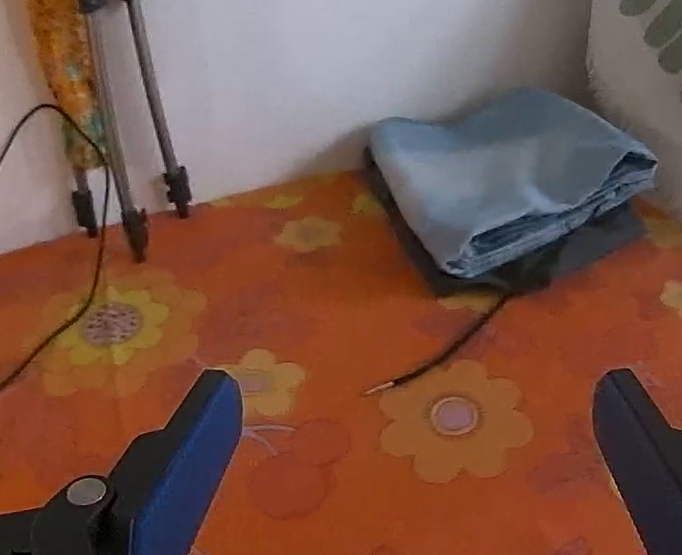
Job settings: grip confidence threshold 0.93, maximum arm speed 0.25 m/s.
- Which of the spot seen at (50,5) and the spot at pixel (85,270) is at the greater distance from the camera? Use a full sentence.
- Comparing the spot at pixel (85,270) and the spot seen at (50,5), the more distant object is the spot at pixel (85,270).
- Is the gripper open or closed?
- The gripper is open.
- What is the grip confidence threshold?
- 0.93
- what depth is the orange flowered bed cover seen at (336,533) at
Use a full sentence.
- From the viewpoint of this photo, the orange flowered bed cover seen at (336,533) is 290 millimetres away.
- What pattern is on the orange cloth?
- Large flowers
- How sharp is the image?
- The image is somewhat soft and lacks fine detail.
